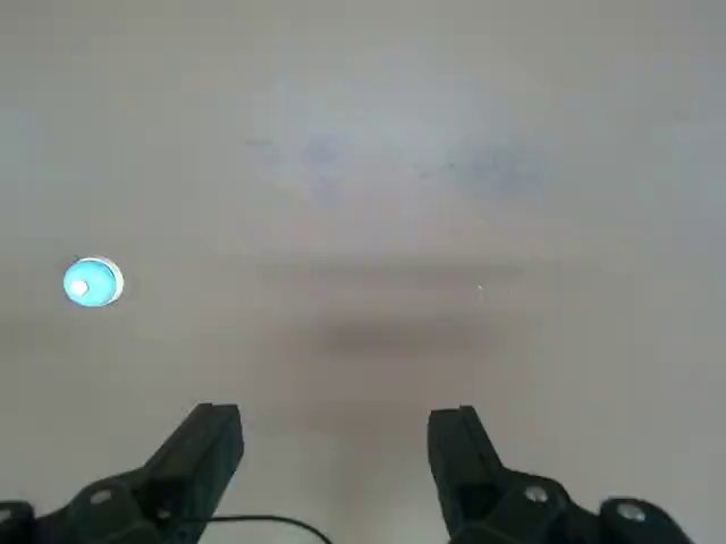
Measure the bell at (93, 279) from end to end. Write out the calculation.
Real span ≈ 6.1 cm
Opposite edges: (93, 257), (93, 306)
Span in the image = 306 − 257 = 49 px
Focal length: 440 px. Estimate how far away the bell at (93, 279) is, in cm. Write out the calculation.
Distance = focal length × real span ÷ span in the image = 440 × 6.1 ÷ 49 = 54.8 cm
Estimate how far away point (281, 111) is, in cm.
51.9
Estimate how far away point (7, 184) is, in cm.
54.1
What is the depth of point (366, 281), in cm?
55.9
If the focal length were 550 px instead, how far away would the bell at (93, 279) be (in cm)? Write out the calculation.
Distance = focal length × real span ÷ span in the image = 550 × 6.1 ÷ 49 = 68.5 cm
